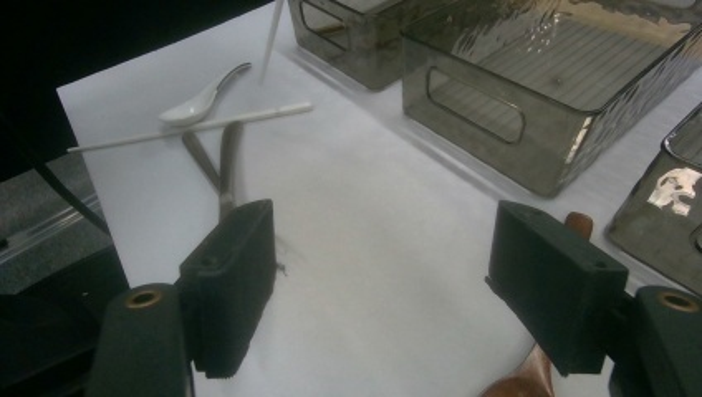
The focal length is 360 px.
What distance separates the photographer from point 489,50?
36.4 cm

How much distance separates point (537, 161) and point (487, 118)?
6.1cm

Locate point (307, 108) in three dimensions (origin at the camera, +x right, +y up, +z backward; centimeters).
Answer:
(-4.3, 8.9, -35.4)

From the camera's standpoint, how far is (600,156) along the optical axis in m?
0.266

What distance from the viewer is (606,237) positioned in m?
0.229

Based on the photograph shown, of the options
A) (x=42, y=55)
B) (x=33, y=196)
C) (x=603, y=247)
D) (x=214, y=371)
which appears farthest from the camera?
(x=33, y=196)

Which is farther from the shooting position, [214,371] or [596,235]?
[596,235]

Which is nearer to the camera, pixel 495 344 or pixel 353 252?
pixel 495 344

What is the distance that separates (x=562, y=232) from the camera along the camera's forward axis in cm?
8.0

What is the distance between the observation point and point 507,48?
1.228 ft

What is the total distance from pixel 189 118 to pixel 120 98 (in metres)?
0.111

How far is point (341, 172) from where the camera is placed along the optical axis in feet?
0.963

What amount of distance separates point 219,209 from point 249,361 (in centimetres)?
12.2

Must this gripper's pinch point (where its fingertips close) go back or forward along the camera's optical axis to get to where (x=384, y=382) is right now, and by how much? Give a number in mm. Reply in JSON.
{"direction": "forward", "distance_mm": 80}

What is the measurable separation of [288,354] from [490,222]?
0.157 m

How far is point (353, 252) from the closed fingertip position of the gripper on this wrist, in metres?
0.136

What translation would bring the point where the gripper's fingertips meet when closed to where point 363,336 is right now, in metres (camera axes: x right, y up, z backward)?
(-0.001, -0.074, -0.097)

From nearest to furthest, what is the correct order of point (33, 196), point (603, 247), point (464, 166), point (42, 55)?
point (603, 247)
point (464, 166)
point (42, 55)
point (33, 196)

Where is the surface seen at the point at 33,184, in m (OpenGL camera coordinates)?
(-1.186, 0.054, -1.338)

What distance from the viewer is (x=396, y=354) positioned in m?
0.200

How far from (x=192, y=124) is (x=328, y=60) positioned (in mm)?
157

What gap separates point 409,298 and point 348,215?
0.076 meters

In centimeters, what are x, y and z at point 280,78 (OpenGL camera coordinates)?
(-7.6, 13.2, -39.3)

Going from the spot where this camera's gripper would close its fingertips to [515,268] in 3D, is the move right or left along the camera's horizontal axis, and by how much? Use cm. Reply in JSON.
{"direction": "right", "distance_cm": 3.2}

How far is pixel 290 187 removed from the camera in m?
0.290

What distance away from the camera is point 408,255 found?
239 millimetres

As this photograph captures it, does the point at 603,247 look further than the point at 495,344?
Yes
